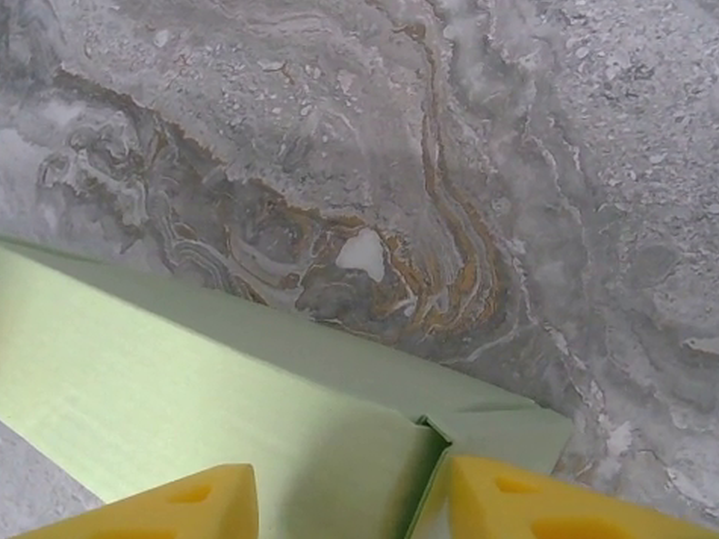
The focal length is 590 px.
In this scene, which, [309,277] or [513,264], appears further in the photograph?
[309,277]

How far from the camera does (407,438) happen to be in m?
0.09

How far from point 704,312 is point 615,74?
81 mm

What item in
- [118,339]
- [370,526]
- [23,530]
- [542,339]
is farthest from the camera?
[23,530]

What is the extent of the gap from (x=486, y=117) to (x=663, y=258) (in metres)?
0.08

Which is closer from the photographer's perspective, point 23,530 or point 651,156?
point 651,156

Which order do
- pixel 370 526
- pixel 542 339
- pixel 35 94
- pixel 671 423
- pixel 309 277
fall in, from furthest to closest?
pixel 35 94 > pixel 309 277 > pixel 542 339 > pixel 671 423 > pixel 370 526

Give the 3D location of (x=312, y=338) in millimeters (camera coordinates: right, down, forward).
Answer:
(-13, 19, 167)

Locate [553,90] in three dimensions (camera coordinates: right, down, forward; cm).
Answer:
(6.6, -6.1, 20.1)

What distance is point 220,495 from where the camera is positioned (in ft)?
0.26

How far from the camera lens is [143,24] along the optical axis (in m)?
0.32

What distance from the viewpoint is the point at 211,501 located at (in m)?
0.08

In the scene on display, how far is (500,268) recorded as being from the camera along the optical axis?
197mm

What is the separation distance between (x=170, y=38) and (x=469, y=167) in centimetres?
18.8

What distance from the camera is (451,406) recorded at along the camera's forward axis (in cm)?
11.4

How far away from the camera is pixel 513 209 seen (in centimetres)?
19.9

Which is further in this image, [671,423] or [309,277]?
[309,277]

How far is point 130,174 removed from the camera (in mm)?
297

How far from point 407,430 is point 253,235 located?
172mm

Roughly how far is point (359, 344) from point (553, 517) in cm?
11.9

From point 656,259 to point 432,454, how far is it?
118 mm

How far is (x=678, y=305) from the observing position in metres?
0.17

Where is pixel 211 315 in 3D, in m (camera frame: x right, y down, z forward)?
(-0.038, 0.012, 0.151)
